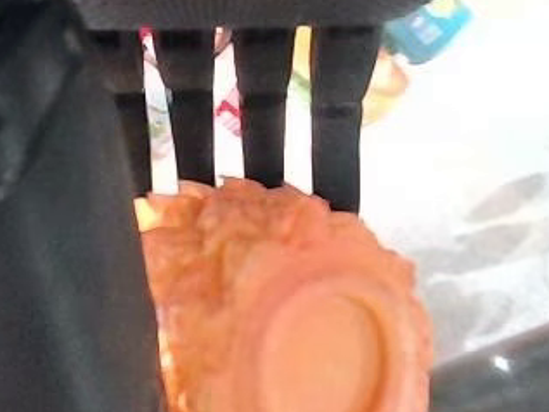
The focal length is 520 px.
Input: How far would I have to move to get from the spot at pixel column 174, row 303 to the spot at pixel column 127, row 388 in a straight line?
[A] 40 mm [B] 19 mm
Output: A
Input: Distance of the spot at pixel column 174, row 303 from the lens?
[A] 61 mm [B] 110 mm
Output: B
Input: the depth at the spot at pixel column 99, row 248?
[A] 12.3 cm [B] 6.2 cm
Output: B
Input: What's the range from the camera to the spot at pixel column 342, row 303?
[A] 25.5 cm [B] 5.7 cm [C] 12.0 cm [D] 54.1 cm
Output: C
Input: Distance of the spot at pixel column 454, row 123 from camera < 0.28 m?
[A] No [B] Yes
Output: A
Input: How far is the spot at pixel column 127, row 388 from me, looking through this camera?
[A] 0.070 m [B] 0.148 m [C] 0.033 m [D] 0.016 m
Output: A
